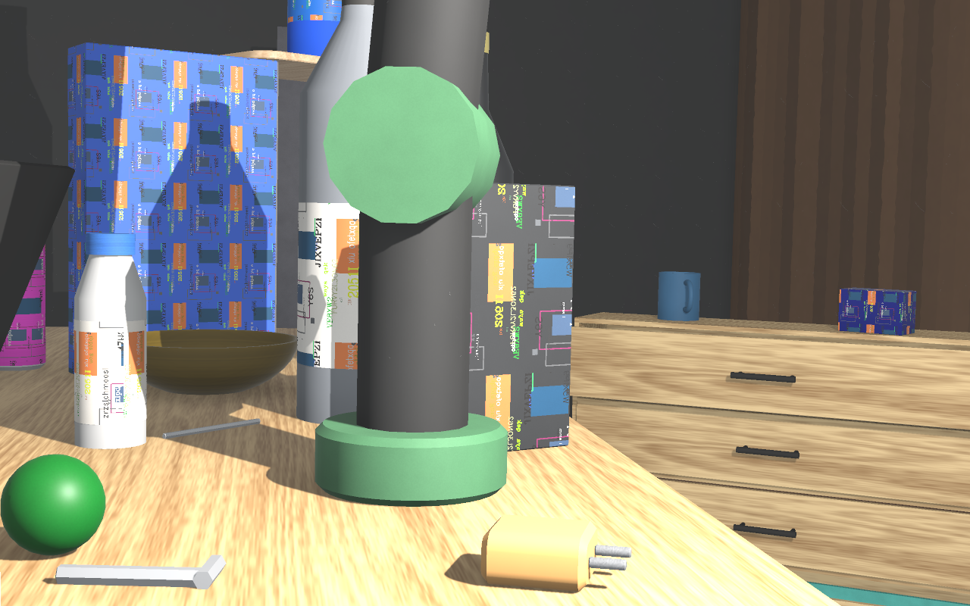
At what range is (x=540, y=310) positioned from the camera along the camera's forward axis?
790mm

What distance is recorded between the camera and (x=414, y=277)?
64.3cm

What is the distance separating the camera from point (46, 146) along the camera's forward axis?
3.798 m

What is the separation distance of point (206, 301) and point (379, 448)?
0.545 metres

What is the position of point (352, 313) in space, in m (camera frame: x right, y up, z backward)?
(-0.092, -0.008, -0.861)

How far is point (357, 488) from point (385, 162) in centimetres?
16.7

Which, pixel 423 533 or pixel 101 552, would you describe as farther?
pixel 423 533

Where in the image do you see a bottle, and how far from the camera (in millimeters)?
(110,346), 763 millimeters

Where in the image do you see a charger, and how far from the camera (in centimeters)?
(546,553), 49.1 centimeters

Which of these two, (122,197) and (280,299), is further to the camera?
(280,299)

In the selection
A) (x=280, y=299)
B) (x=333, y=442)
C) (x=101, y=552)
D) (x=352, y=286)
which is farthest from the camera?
(x=280, y=299)

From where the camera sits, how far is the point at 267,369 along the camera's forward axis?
0.993m

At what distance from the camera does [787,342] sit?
2.146 metres

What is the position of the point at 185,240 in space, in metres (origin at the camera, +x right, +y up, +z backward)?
(-0.269, 0.056, -1.114)

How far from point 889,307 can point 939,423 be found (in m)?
0.227

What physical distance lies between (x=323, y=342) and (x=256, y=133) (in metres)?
0.349

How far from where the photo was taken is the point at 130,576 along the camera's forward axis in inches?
19.25

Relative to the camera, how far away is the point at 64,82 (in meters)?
3.803

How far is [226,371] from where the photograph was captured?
0.968 metres
